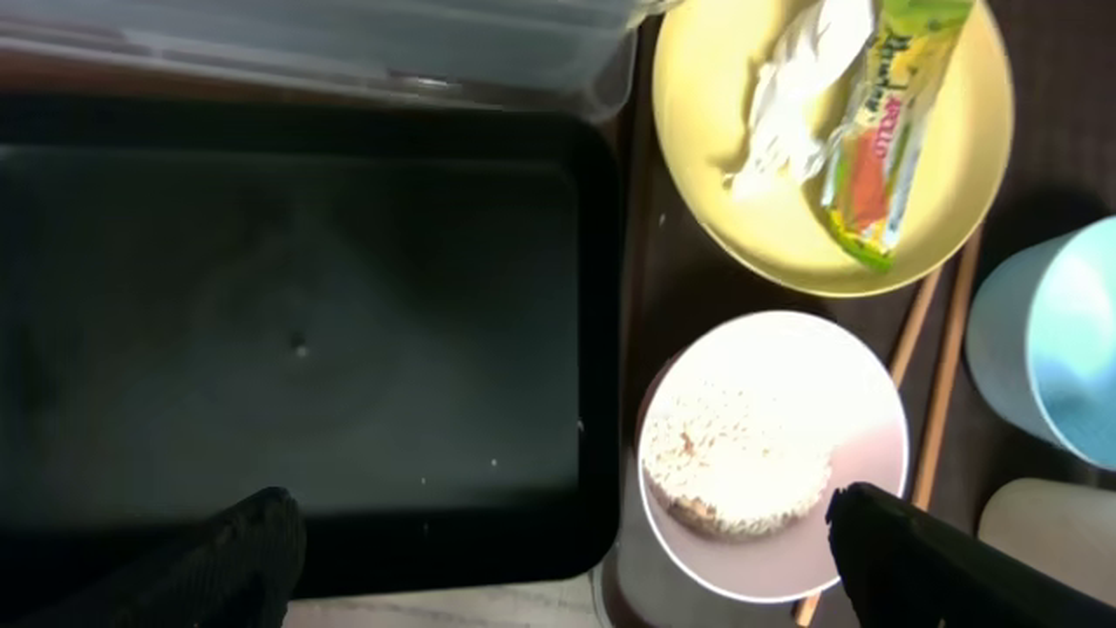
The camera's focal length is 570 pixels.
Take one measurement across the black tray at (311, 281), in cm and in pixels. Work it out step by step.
Actual span ≈ 18.8 cm
Opposite edges: (310, 109), (310, 595)
Apparent span = 595 - 109 = 486 px
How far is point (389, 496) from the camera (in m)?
0.252
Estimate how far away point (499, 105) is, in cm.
25.3
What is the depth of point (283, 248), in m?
0.244
